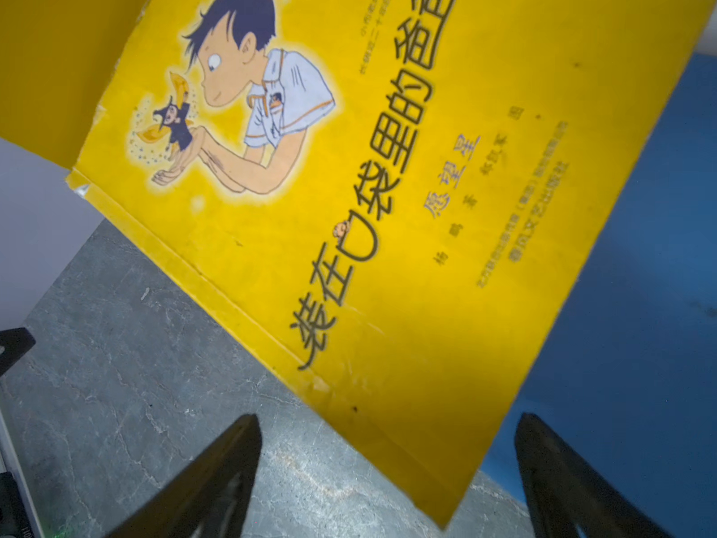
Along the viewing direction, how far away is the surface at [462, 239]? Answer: About 3 inches.
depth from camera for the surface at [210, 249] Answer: About 5 inches.
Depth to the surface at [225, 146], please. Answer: About 5 inches.
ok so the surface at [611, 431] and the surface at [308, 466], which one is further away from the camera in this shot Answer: The surface at [308, 466].
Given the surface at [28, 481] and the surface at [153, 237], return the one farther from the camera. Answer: The surface at [28, 481].
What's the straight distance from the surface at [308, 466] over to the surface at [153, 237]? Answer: About 9 inches.
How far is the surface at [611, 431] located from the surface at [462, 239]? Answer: About 4 inches.
